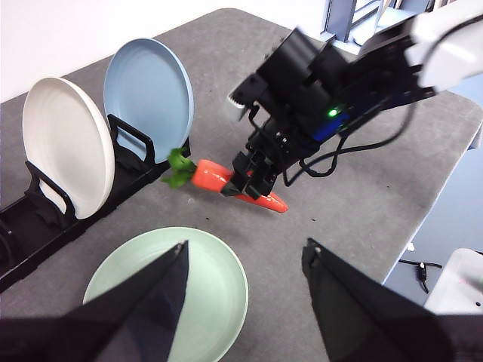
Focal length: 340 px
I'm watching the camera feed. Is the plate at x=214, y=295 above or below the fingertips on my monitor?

below

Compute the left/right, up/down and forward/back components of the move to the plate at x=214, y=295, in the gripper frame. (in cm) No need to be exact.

left: 4cm; down: 22cm; forward: 25cm

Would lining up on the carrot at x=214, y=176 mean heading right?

no

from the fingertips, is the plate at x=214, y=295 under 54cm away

yes

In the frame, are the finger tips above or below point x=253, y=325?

above

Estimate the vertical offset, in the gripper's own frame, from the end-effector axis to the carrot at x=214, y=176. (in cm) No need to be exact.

down: 10cm

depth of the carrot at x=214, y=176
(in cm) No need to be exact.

51cm

